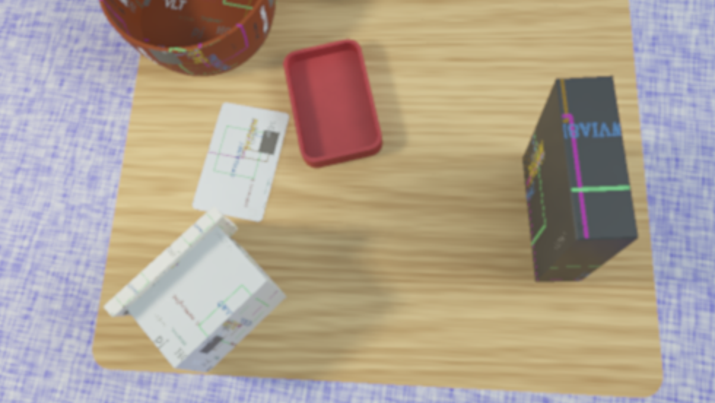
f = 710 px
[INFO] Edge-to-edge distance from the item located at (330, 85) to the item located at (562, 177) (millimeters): 101
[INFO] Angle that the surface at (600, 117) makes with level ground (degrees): 0
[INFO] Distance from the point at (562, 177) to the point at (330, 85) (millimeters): 218
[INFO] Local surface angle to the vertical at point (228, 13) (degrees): 90
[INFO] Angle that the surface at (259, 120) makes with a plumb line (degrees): 90
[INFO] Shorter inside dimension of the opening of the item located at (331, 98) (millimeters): 55
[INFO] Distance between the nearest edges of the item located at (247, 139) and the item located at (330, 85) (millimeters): 5
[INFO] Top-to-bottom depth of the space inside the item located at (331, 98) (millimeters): 13
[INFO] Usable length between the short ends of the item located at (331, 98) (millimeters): 86
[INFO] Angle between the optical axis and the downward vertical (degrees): 16
